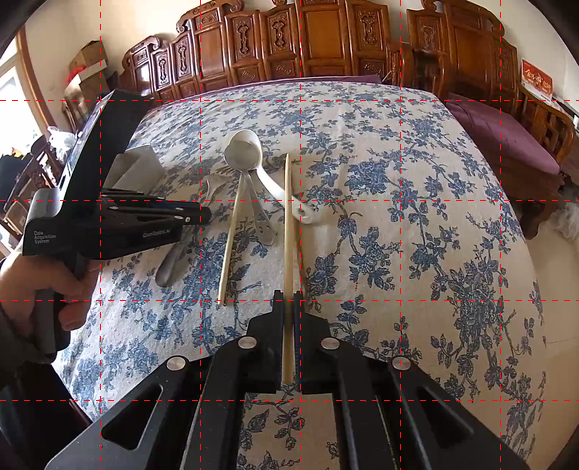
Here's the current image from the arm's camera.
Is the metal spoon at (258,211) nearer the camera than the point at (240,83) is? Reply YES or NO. YES
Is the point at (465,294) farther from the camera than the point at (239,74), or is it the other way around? point at (239,74)
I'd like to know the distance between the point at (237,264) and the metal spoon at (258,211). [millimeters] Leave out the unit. 64
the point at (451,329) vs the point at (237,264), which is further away point at (237,264)
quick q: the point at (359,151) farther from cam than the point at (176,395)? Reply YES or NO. YES
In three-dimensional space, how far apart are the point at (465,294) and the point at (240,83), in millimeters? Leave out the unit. 1488
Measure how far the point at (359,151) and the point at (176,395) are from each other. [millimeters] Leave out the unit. 306
